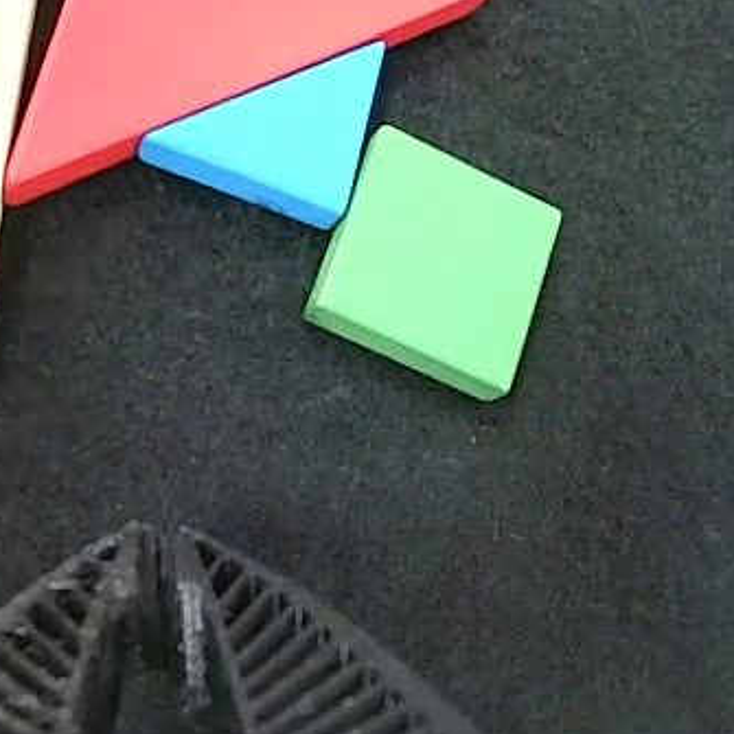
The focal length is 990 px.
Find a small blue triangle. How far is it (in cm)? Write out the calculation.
Position in the image: (281, 136)
Opposite edges: (256, 91), (309, 225)
Apparent size = √((309 - 256)² + (225 - 91)²) = 144 px
Actual size ≈ 2.4 cm
Depth = focal length · actual size / apparent size = 990 · 2.4 / 144 = 16.5 cm
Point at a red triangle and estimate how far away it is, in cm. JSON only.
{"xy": [228, 18], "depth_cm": 16.8}
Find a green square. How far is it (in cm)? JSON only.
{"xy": [434, 264], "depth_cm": 16.4}
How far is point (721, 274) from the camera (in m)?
0.185
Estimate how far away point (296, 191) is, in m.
0.163
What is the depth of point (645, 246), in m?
0.182
